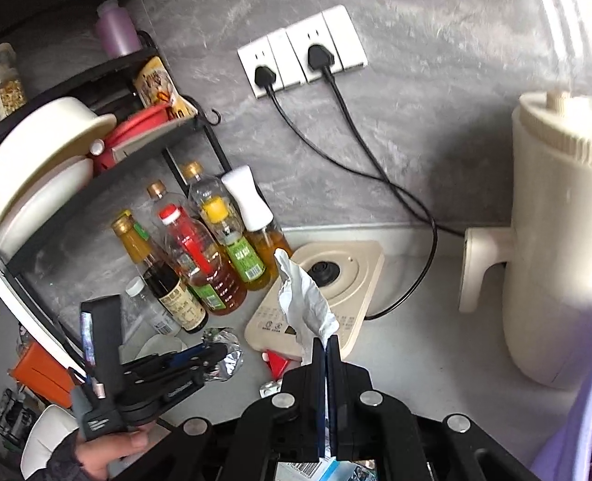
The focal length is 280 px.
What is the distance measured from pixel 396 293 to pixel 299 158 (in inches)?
10.15

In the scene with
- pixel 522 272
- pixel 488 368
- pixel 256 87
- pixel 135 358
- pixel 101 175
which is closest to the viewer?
pixel 522 272

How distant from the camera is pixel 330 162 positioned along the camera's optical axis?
0.425 metres

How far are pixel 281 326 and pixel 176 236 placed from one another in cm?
22.0

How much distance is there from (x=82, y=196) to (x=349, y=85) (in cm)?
36.8

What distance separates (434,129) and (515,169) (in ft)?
0.447

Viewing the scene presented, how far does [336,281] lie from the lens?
0.418 m

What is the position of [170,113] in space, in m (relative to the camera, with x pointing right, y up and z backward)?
(-0.225, 0.228, -0.435)

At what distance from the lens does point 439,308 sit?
0.334 m

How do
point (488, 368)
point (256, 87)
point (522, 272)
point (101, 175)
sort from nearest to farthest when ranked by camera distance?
1. point (522, 272)
2. point (488, 368)
3. point (101, 175)
4. point (256, 87)

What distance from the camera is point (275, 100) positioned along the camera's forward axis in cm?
38.2

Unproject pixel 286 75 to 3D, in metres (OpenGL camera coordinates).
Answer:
(-0.018, 0.231, -0.350)

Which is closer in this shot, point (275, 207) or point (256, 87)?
point (256, 87)

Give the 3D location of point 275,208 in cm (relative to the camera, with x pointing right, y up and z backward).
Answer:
(-3.9, 6.1, -54.0)

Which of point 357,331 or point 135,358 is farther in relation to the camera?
point 135,358

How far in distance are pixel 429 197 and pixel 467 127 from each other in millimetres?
123

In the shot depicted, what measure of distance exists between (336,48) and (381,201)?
0.788ft

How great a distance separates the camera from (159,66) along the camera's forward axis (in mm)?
386

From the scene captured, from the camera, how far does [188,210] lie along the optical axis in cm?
49.2

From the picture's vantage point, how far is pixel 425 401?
24.4 cm

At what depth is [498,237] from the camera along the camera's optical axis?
0.731ft

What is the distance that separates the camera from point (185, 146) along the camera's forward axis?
0.520m

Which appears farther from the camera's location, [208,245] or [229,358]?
[208,245]
